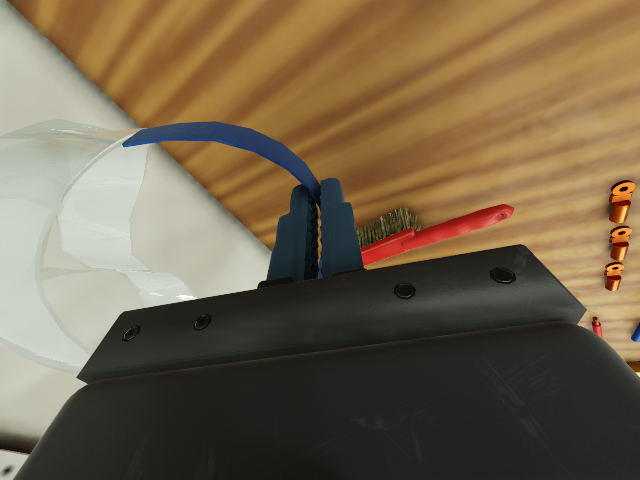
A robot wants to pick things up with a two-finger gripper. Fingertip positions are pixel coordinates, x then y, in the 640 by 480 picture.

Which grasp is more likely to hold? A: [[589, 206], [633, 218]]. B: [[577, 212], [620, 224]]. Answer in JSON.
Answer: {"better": "A", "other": "slips"}

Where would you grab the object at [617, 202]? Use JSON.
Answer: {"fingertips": [[613, 224], [626, 172]]}

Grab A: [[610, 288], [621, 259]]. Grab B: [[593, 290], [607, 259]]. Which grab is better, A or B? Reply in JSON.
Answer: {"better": "A", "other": "slips"}

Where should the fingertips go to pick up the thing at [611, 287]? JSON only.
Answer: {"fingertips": [[599, 277], [628, 273]]}

